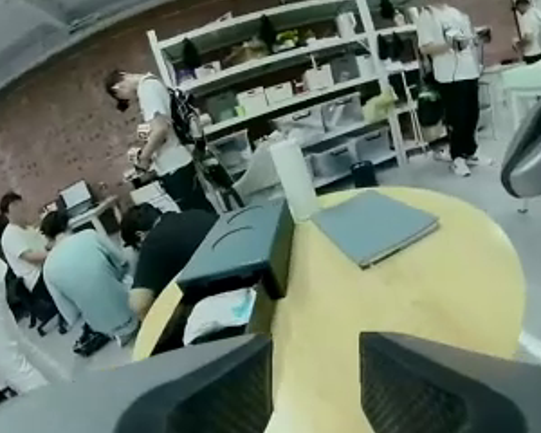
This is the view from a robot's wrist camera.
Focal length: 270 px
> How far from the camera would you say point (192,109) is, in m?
1.79 m
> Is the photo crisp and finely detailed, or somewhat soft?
It is somewhat soft, with little fine detail in the background.
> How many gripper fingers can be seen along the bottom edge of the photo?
Two gripper fingers can be seen.
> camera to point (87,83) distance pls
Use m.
2.64 m
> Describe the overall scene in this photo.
A round yellow table holds a dark grey-blue box with an open drawer, a white cylinder and a flat grey-blue item like a notebook or folder. Behind it, several people stand, sit or bend over in a workroom with a brick wall. White shelves along the wall are filled with bins and assorted items.
